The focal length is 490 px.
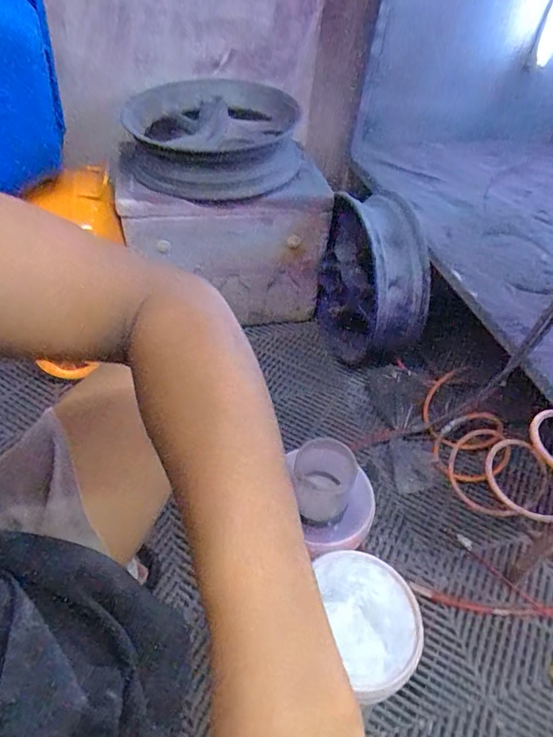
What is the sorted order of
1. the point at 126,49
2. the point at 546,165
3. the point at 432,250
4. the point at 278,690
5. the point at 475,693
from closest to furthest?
the point at 278,690
the point at 475,693
the point at 432,250
the point at 126,49
the point at 546,165

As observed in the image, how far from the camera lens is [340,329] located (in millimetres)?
1113

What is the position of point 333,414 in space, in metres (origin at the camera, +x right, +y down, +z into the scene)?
(0.119, 0.097, 1.030)

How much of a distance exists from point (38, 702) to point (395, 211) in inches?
36.26

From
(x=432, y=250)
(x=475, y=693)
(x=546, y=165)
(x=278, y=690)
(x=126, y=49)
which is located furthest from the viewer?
(x=546, y=165)

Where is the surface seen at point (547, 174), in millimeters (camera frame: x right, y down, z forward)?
(642, -458, 1160)

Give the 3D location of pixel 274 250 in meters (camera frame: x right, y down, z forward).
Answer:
(-0.004, -0.254, 1.053)

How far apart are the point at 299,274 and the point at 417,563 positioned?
0.634m

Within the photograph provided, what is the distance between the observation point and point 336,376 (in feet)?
3.642

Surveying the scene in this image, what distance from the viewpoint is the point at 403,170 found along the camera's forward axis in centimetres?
115.3

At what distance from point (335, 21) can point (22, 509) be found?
4.229 ft

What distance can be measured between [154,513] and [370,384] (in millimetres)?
666

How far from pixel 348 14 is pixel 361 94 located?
6.87 inches

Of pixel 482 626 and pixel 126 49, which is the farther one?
pixel 126 49

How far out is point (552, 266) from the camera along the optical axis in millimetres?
906

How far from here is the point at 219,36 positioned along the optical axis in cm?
106.5

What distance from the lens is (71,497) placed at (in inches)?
17.76

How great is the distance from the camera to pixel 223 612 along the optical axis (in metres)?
0.180

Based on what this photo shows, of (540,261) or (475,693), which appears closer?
(475,693)

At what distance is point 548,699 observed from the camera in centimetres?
67.8

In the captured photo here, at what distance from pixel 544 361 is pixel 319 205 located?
1.777 feet

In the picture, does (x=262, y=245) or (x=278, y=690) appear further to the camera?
(x=262, y=245)

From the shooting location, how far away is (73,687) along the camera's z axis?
36.8 centimetres
